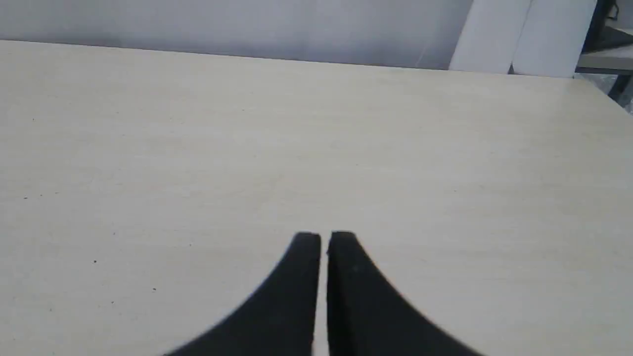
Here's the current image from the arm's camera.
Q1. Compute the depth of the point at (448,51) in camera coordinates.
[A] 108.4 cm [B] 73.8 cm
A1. [B] 73.8 cm

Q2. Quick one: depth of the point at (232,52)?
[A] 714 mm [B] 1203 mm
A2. [A] 714 mm

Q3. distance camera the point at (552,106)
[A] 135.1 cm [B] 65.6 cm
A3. [B] 65.6 cm

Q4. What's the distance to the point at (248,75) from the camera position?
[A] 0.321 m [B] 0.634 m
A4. [B] 0.634 m

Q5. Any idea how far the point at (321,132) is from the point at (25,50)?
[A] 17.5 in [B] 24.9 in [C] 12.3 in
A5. [A] 17.5 in

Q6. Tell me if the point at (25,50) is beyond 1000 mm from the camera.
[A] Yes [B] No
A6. [B] No

